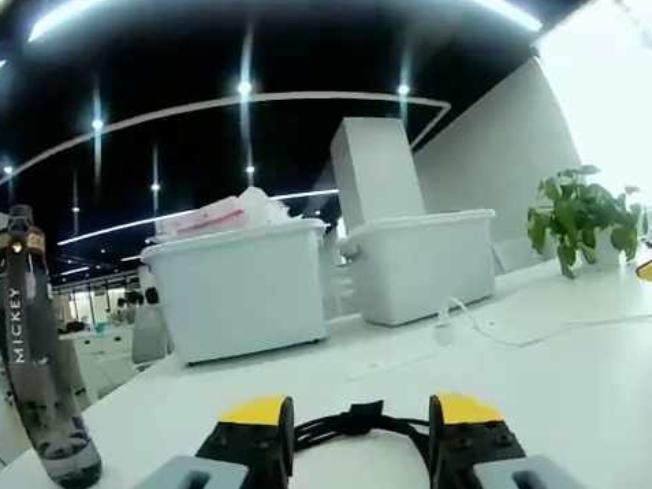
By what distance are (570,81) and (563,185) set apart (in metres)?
2.097

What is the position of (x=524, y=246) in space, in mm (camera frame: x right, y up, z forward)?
(1040, 0, 1264)

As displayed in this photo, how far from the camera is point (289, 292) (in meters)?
0.624

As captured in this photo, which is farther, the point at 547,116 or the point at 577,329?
the point at 547,116

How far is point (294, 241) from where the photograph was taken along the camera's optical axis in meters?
0.627

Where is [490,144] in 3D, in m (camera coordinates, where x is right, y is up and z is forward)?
(1.848, 1.194, 2.790)

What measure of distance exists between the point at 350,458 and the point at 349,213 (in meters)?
3.178

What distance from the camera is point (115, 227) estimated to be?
4464 mm

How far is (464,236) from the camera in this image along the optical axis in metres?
0.666

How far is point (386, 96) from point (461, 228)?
2.725m

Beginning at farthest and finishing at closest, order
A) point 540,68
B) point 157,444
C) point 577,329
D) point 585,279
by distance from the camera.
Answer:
1. point 540,68
2. point 585,279
3. point 577,329
4. point 157,444

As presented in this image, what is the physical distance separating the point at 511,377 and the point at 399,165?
121.26 inches

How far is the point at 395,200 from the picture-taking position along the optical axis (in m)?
2.975

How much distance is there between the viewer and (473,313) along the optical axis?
0.560 m

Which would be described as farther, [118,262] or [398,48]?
[118,262]

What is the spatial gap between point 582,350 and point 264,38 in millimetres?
2803

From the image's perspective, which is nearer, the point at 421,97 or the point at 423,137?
the point at 421,97

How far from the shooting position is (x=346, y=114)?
133.45 inches

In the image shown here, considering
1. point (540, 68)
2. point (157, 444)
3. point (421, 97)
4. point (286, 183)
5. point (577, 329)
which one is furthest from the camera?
point (286, 183)

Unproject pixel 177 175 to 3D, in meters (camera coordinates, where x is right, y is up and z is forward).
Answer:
(-2.323, 1.068, 3.946)

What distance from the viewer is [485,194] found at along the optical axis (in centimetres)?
299.0

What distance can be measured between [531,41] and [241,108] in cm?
324.5

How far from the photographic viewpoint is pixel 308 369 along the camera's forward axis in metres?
0.441
